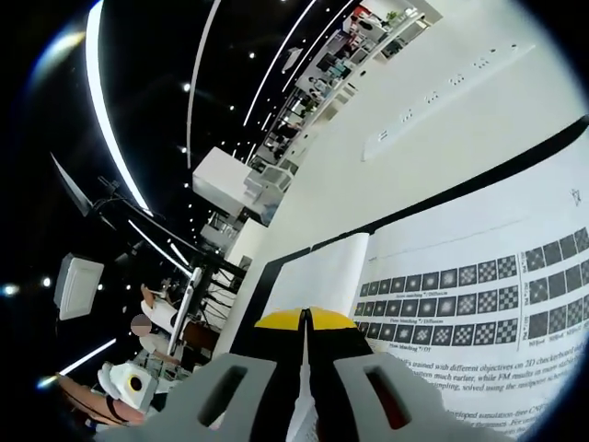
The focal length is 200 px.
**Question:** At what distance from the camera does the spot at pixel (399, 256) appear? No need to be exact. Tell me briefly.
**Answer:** 0.1 m.

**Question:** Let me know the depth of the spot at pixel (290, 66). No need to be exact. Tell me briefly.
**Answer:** 4.3 m from the camera.

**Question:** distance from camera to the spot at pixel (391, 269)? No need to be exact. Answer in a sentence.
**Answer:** The depth is 0.1 m.

